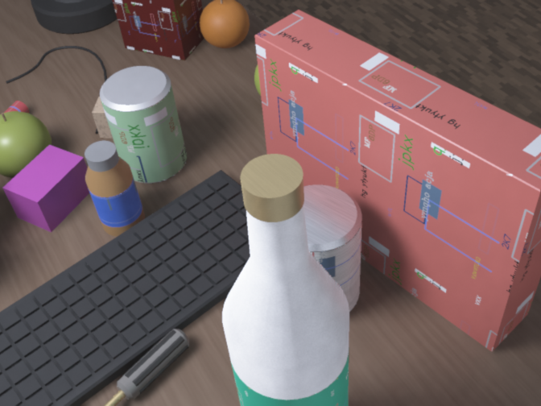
* **the keyboard at pixel (97, 310) camera range (cm):** 63.1
* **straight-line distance the keyboard at pixel (97, 310) to the spot at pixel (403, 271) (cm):** 28.2
* **depth at the spot at pixel (481, 321) (cm):** 57.8
* **measured depth of the spot at pixel (174, 187) (cm):** 75.8
* **more distant: the spot at pixel (403, 271) or the spot at pixel (76, 146):** spot at pixel (76, 146)
